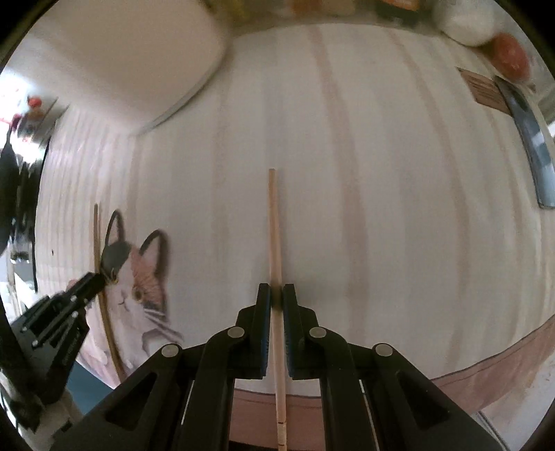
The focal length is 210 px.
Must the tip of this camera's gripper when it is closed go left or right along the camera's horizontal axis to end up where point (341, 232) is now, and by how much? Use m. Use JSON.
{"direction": "right", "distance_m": 0.036}

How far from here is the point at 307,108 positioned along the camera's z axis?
0.419 ft

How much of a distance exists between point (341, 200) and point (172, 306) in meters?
0.140

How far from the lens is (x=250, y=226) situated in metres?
0.132

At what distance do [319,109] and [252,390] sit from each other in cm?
21.0

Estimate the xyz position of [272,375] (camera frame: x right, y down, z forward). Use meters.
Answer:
(-0.005, 0.099, 0.129)

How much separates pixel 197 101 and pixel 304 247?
0.147m

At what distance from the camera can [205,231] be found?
0.447 feet

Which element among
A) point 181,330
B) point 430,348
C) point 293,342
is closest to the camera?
point 293,342

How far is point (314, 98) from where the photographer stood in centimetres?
12.7

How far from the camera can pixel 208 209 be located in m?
0.136

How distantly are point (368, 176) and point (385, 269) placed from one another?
0.058 meters

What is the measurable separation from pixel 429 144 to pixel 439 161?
0.56 inches

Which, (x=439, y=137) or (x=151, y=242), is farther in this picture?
(x=151, y=242)

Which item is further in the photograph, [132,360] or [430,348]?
[132,360]

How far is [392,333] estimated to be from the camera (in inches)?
4.52

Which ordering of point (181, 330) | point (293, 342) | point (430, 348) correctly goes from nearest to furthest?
1. point (293, 342)
2. point (430, 348)
3. point (181, 330)

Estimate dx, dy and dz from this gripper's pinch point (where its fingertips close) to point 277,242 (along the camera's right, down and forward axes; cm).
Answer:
(-0.2, -3.3, -0.1)

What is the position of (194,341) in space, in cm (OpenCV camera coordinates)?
(-6.4, 7.8, 13.7)

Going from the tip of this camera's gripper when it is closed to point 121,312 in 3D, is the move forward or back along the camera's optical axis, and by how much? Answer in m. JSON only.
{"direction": "forward", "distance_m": 0.024}

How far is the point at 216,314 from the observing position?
13.4 cm

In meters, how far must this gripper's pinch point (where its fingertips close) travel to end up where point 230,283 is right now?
0.033

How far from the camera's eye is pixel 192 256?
0.452ft

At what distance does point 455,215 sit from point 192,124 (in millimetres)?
206

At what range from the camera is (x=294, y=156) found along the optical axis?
128 millimetres

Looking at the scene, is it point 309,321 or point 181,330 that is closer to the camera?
point 309,321

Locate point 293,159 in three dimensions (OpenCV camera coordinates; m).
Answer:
(0.009, -0.049, 0.128)
